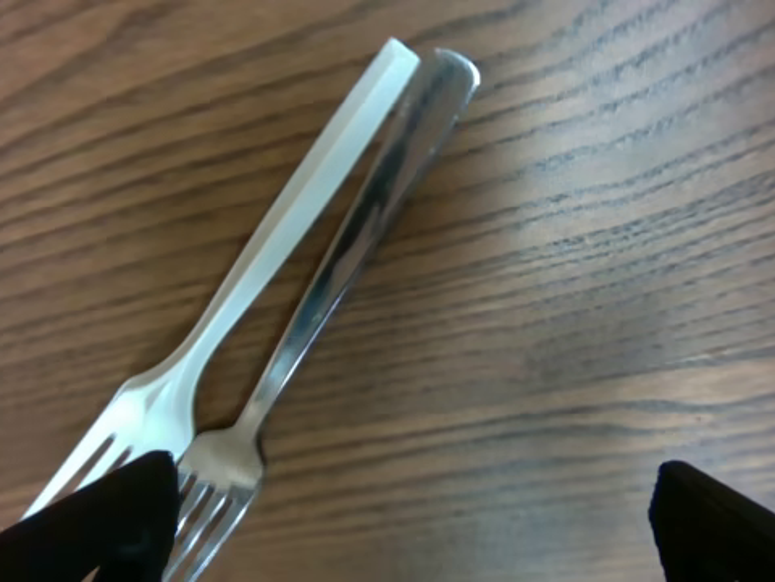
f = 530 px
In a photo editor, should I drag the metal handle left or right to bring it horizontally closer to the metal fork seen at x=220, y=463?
left
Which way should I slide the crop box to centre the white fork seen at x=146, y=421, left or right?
left
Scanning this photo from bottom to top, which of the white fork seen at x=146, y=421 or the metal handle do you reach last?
the metal handle
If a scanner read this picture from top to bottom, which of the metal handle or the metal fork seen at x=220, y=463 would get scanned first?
the metal handle
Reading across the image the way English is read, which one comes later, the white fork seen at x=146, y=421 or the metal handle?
the metal handle
